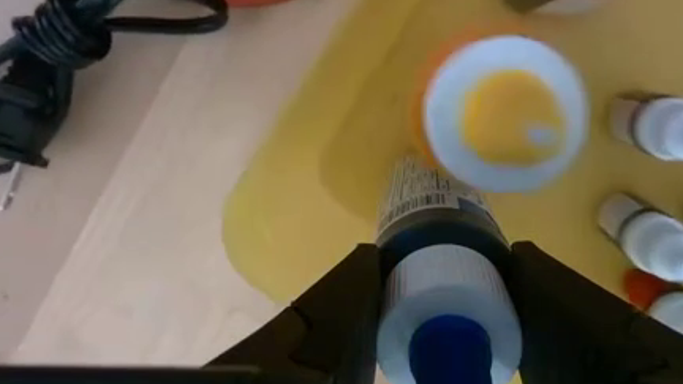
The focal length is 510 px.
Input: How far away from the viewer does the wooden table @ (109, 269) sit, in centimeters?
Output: It's about 20.8 cm away.
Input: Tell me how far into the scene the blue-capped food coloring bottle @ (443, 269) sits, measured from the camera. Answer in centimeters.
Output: Its depth is about 8.7 cm.
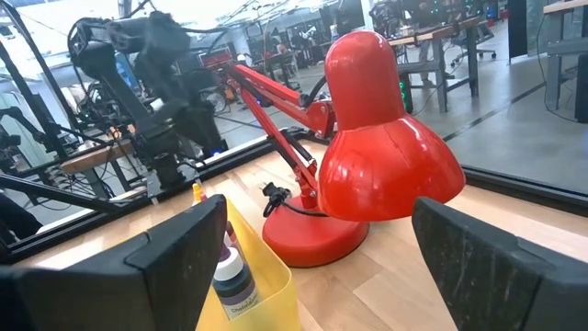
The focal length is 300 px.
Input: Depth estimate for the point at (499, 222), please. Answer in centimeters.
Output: About 34.5 cm.
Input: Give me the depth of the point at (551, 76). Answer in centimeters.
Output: The camera is 224.3 cm from the point at (551, 76).
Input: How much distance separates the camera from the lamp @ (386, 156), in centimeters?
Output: Close to 21.8 cm.
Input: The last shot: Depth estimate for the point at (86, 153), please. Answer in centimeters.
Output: Depth: 142.6 cm.
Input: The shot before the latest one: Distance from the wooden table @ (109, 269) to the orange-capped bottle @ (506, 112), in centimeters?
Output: My estimate is 17.8 cm.
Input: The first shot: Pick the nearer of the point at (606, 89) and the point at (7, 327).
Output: The point at (606, 89).
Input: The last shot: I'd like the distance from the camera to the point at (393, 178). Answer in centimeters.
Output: The depth is 21.2 cm.
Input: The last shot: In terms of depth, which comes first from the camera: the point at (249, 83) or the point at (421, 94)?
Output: The nearer one is the point at (249, 83).
